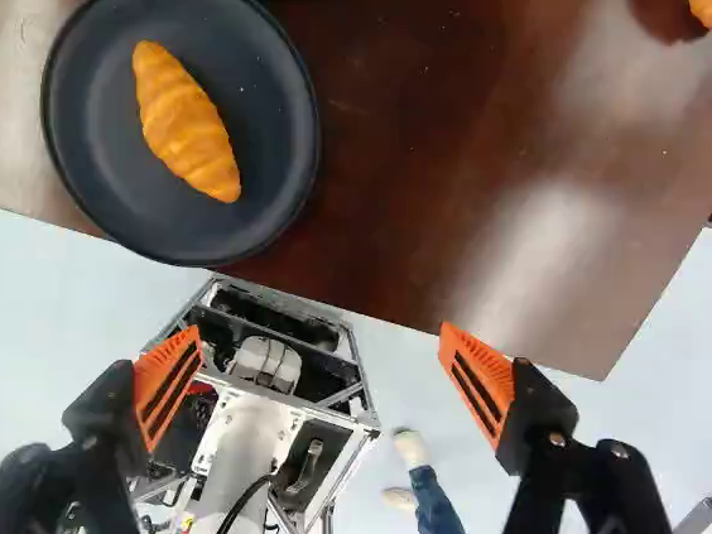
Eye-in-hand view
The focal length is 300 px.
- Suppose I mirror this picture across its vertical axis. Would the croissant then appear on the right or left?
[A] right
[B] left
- [A] right
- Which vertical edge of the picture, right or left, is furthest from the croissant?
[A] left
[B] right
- [B] right
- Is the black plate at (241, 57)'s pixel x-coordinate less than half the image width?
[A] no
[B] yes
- [B] yes
